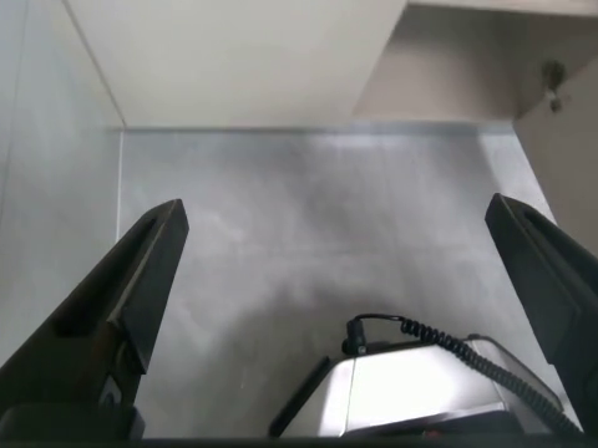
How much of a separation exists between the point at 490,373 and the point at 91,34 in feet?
2.328

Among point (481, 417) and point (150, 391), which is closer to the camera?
point (481, 417)

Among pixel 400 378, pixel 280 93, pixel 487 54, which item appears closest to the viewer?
pixel 400 378

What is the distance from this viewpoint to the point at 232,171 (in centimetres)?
86.2

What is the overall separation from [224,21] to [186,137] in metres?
0.370

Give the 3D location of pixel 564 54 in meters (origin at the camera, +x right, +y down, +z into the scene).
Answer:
(0.486, -0.311, 0.730)

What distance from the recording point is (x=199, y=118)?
75.2 centimetres

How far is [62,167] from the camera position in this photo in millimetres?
532

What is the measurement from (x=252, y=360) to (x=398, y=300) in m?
0.326

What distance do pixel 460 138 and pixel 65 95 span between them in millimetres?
832

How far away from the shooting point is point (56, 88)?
507 millimetres

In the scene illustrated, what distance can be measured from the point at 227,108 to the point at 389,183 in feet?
1.321

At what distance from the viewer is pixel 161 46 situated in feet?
1.861

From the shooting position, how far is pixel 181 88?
663 mm

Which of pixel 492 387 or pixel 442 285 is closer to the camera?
pixel 492 387

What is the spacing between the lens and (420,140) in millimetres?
963

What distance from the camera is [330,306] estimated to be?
828 mm

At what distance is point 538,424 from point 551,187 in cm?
44.7

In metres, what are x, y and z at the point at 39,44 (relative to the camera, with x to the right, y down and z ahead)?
(-0.287, -0.199, 0.455)

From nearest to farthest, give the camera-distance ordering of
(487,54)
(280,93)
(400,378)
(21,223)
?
1. (21,223)
2. (400,378)
3. (280,93)
4. (487,54)

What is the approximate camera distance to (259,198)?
0.860 metres

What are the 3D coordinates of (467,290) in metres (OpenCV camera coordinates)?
(0.376, 0.149, 0.897)

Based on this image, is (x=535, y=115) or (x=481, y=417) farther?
(x=535, y=115)
